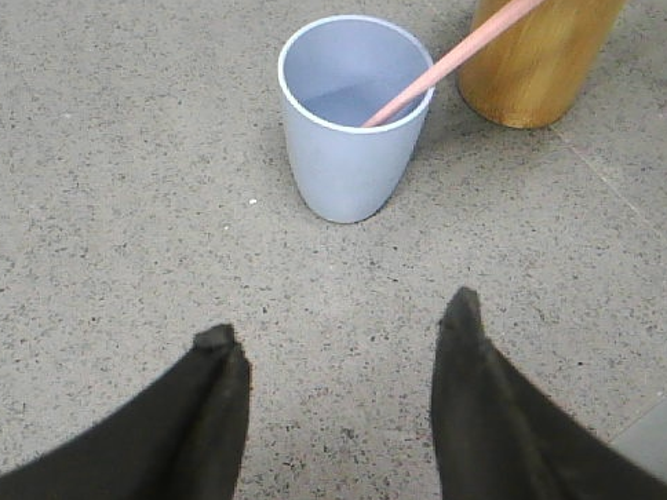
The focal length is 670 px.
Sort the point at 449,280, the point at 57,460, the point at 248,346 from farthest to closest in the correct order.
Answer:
the point at 449,280
the point at 248,346
the point at 57,460

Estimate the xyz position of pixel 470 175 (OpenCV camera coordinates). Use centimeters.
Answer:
(8.9, -4.8, 43.4)

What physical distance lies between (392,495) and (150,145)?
0.838 feet

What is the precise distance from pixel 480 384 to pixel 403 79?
28.3cm

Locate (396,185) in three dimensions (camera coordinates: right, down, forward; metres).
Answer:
(0.037, -0.038, 0.397)

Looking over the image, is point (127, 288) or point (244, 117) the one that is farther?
point (244, 117)

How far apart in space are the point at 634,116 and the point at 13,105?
0.419m

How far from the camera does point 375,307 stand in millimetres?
385

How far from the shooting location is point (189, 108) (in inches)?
17.73

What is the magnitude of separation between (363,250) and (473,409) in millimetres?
299

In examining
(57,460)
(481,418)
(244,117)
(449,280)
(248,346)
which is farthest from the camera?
(244,117)

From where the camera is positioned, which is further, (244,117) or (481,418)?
(244,117)

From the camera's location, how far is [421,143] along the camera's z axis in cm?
44.5

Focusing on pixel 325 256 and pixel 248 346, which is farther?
pixel 325 256

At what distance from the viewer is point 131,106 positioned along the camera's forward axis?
1.471ft

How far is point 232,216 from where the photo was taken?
0.410 meters

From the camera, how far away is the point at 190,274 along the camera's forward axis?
0.390m

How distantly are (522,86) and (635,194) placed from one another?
0.103 meters

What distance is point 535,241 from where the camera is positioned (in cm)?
41.2

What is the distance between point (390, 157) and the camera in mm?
340

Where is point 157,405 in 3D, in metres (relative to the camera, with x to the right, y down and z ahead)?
(-0.023, 0.020, 0.090)

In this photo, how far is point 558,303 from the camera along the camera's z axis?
392mm

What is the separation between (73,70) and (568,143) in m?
0.338
